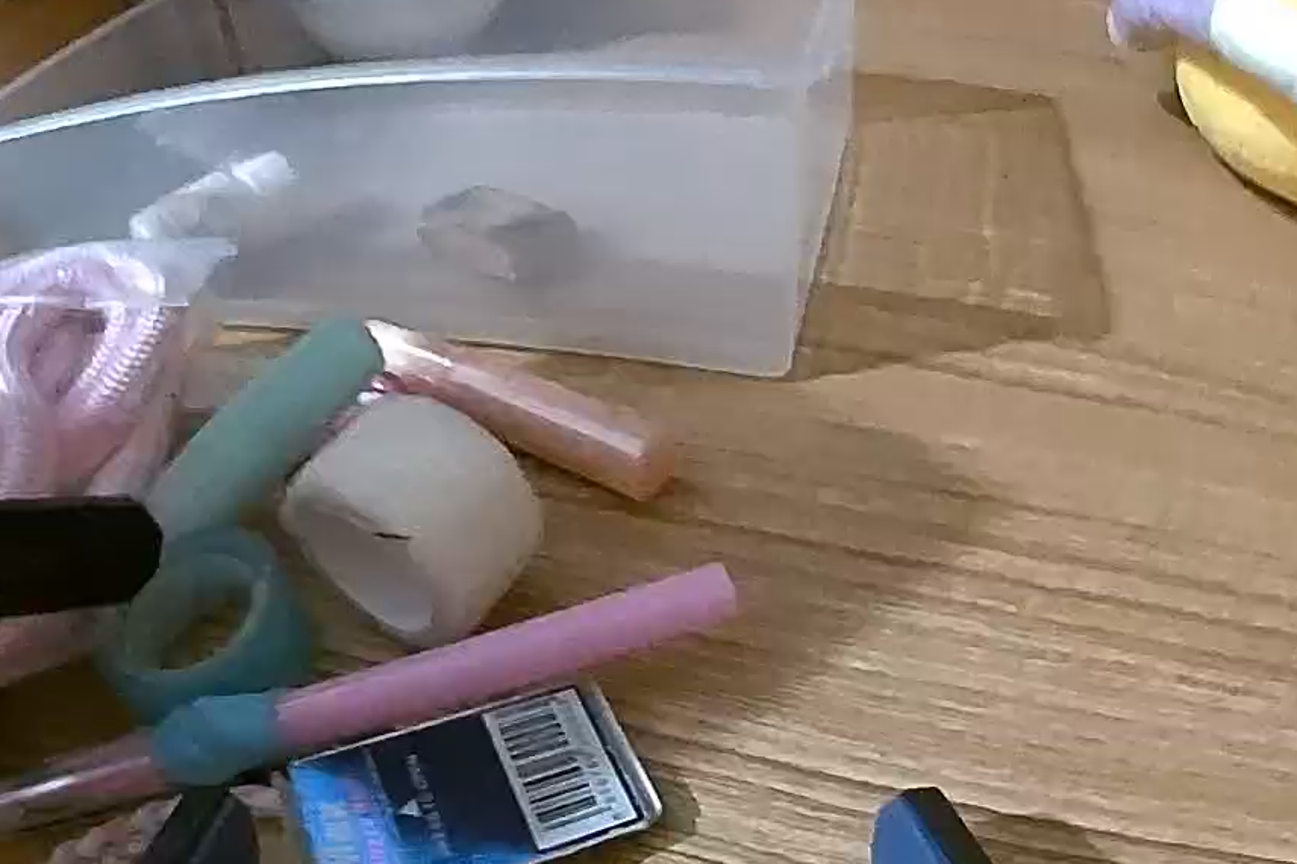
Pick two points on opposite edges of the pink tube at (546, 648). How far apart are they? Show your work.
Real size ≈ 7.3 cm
Endpoints: (280, 730), (735, 591)
Apparent size = √((735 - 280)² + (730 - 591)²) = 476 px
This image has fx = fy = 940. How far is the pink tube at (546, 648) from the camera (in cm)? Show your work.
Distance = focal length · real size / apparent size = 940 · 7.3 / 476 = 14.4 cm
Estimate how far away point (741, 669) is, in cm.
15.2
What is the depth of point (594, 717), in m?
0.140
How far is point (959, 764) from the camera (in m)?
0.133
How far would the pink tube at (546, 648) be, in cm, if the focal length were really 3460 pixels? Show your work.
Distance = focal length · real size / apparent size = 3460 · 7.3 / 476 = 53.1 cm
